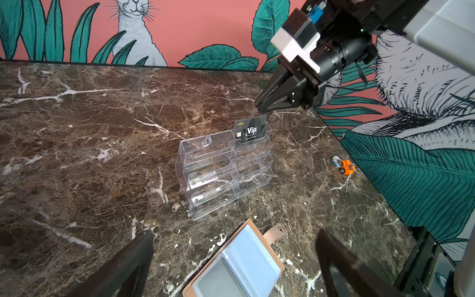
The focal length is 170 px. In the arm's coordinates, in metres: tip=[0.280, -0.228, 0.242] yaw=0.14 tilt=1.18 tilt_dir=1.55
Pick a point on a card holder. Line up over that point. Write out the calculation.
Card holder: pixel (239, 267)
Going straight down, the gripper lands at: (181, 269)
Error right in the picture ≈ 0.093 m
Error up in the picture ≈ 0.003 m
Picture right, in the arm's axes = (cos(yaw), sin(yaw)) = (cos(0.14), sin(0.14)) = (0.990, 0.140)
Picture up, in the arm's axes = (-sin(yaw), cos(yaw)) = (-0.140, 0.990)
Move = error right · picture right + error up · picture up = 0.093 · (0.990, 0.140) + 0.003 · (-0.140, 0.990) = (0.092, 0.016) m
New position = tip + move = (0.280, -0.228) + (0.092, 0.016) = (0.372, -0.212) m
Length of the move = √(0.092² + 0.016²) = 0.093 m
Lined up before the move (within 0.02 m)? 0.093 ≥ 0.02, so no
